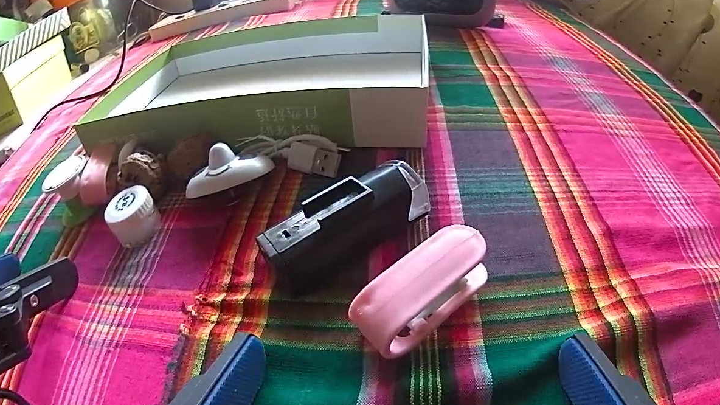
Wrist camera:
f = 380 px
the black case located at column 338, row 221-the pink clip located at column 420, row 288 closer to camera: the pink clip
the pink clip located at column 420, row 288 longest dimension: 1.9 in
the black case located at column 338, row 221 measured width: 1.1 in
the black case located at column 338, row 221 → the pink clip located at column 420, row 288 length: 1.6 in
